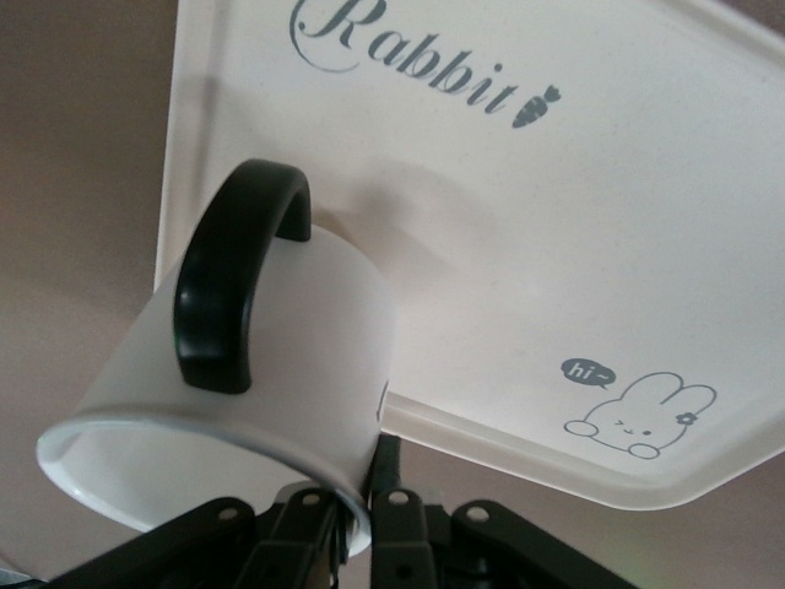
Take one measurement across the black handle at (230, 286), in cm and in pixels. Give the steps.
True size ≈ 5.5 cm
Edge pixels: (191, 385), (279, 165)
Size in pixels = sqrt((279 - 191)^2 + (385 - 165)^2) = 237 px
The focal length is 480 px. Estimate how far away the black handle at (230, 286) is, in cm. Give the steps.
Depth = focal length * true size / size in pixels = 480 * 5.5 / 237 = 11.1 cm
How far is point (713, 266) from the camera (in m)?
0.183
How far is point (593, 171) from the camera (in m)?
0.165
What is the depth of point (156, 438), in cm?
16.2
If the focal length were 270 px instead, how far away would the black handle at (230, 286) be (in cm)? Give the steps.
Depth = focal length * true size / size in pixels = 270 * 5.5 / 237 = 6.3 cm
